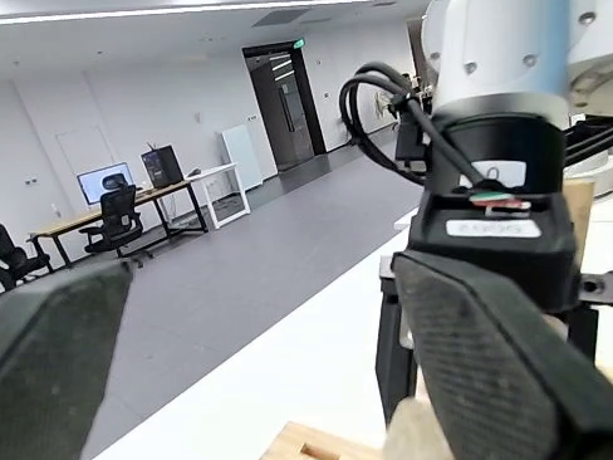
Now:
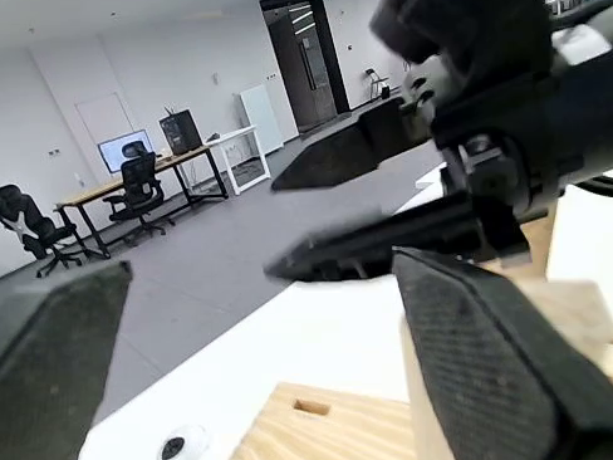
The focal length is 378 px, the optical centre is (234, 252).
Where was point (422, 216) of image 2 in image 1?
moved
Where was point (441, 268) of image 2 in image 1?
on the gripper
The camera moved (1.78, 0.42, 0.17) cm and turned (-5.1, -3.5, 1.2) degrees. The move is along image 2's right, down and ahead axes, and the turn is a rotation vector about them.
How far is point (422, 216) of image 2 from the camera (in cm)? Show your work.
Same point in image 1: it moved, so can't triangulate
Depth ≈ 14.2 cm
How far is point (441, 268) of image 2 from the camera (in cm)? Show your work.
Same point in image 1: it moves with the camera, so can't triangulate
Depth ≈ 7.6 cm
